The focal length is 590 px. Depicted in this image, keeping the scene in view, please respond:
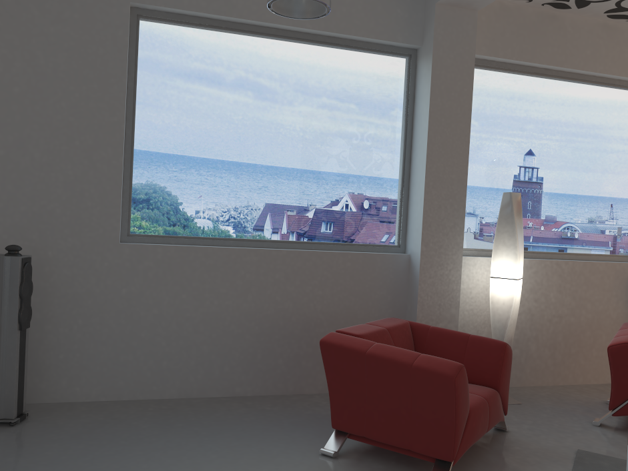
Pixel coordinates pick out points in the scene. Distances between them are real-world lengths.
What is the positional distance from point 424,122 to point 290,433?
2735 millimetres

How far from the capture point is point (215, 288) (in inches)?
185

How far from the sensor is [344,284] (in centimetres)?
499

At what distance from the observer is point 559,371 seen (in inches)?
222

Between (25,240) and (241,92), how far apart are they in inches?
78.3

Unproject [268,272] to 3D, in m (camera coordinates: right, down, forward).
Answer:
(-0.37, 0.30, 4.81)

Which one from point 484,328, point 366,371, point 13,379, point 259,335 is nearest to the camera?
point 366,371

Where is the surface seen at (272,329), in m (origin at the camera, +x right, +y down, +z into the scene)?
(-0.34, 0.77, 4.84)

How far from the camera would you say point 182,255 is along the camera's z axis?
4616 mm

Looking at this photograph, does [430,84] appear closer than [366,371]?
No

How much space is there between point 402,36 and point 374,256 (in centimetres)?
189

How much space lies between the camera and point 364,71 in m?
5.10

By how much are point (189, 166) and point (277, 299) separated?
1.29 metres

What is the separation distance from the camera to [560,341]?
5621 mm

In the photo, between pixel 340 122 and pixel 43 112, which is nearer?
pixel 43 112

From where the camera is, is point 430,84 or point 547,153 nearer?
point 430,84

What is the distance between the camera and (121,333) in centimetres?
452

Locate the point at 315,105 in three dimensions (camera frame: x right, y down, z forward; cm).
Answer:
(1, -109, 499)

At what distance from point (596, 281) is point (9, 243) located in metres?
5.14

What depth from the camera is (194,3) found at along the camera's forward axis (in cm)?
456

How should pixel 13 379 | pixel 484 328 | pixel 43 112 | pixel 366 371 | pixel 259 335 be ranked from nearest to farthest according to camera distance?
1. pixel 366 371
2. pixel 13 379
3. pixel 43 112
4. pixel 259 335
5. pixel 484 328

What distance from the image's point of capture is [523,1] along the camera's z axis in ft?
17.2

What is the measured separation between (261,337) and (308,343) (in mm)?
407
